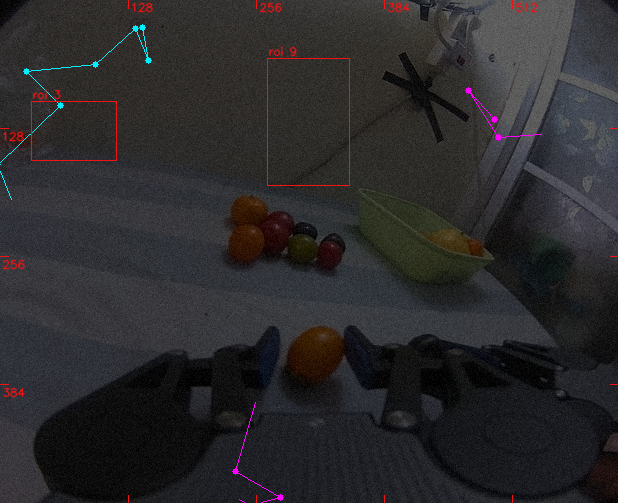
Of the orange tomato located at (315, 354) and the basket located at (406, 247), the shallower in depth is the orange tomato.
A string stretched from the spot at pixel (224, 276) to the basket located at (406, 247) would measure 0.20 m.
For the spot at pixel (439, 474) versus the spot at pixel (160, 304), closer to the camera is the spot at pixel (439, 474).
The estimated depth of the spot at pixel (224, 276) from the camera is 0.21 m.
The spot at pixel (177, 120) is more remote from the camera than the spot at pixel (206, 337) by 0.21 m.
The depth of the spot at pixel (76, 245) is 0.16 m.
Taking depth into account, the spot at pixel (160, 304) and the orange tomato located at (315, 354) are 0.10 m apart.
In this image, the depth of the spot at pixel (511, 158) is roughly 0.54 m.
